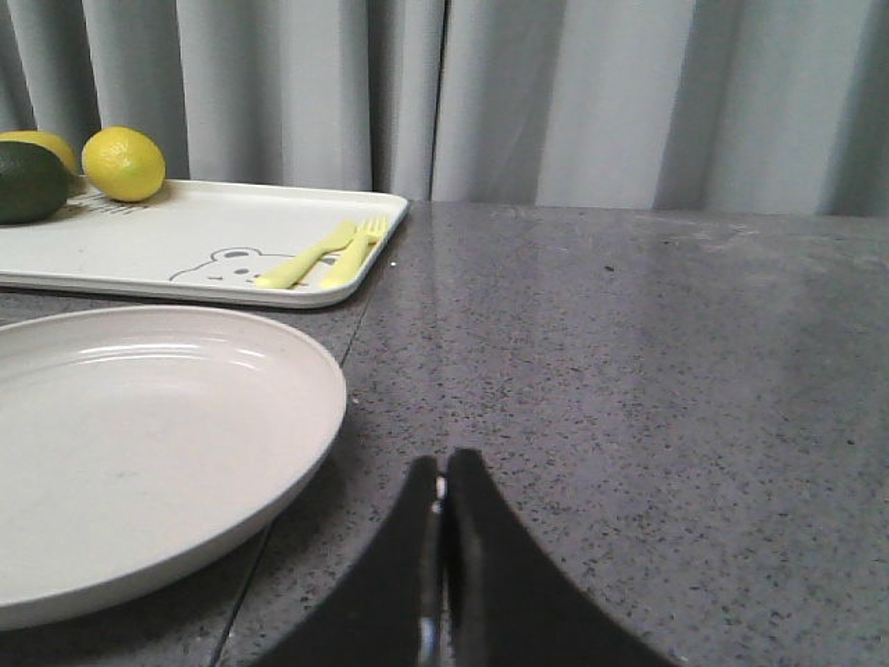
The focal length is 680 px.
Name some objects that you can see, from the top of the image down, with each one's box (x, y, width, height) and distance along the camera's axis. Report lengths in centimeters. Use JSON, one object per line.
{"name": "yellow lemon", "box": [82, 126, 83, 75], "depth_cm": 59.8}
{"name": "yellow lemon", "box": [0, 131, 79, 44], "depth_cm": 61.7}
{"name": "white tray", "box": [0, 179, 407, 129], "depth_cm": 54.0}
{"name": "yellow plastic utensil", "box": [321, 217, 68, 72], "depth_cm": 47.8}
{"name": "yellow plastic utensil", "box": [254, 221, 103, 68], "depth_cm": 45.7}
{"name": "white plate", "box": [0, 306, 346, 323], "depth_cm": 28.6}

